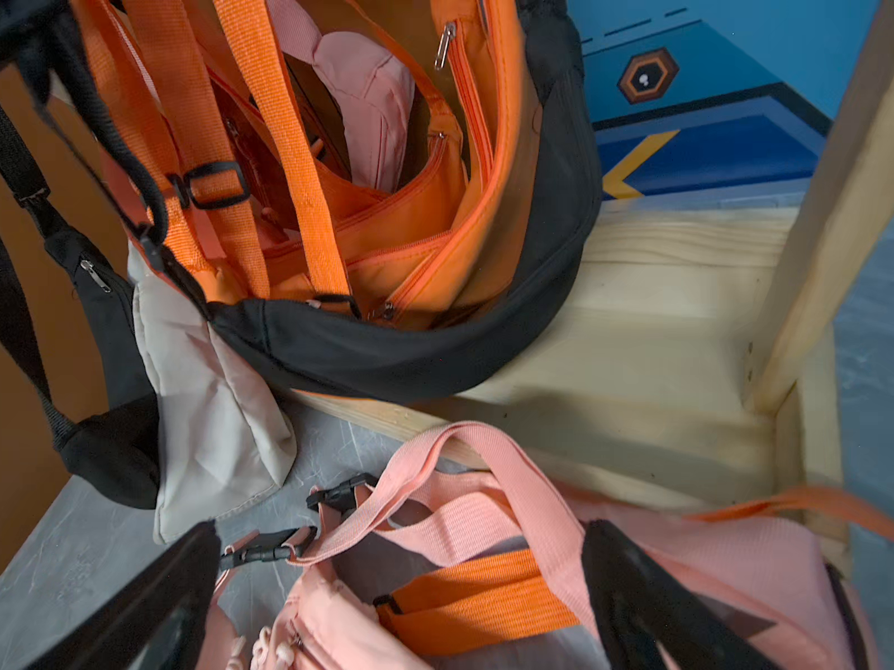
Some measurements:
How far does the pink bag at <746, 559> sit to either side of the jaws (cm)?
15.0 to the right

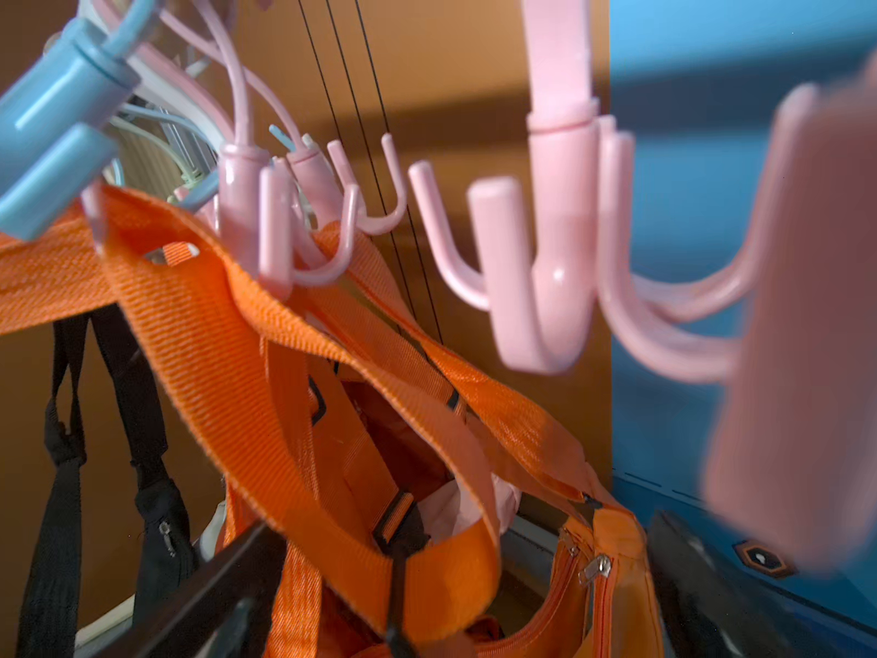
How far does the blue hook at <38, 140> sit to either side of the jaws (cm)?
9.4 to the left

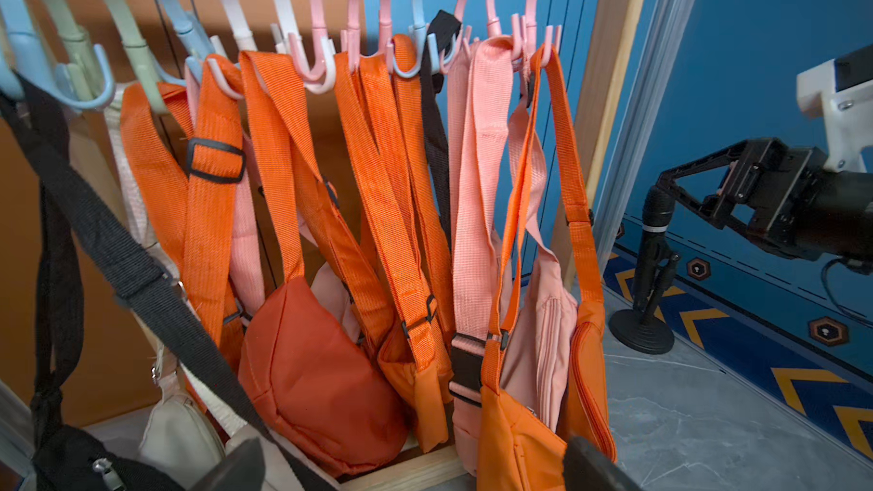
How far does the pink strap at <244, 246> sit to either side of the jaws (cm)?
17.3 to the left

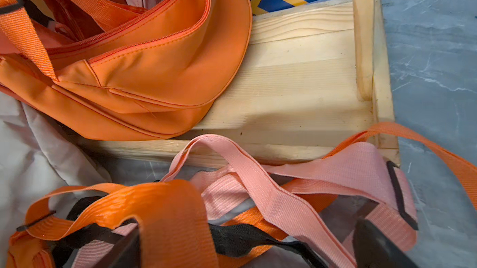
How far does the wide orange woven strap at <20, 34> sit to either side of the jaws (cm)?
20.5 to the left

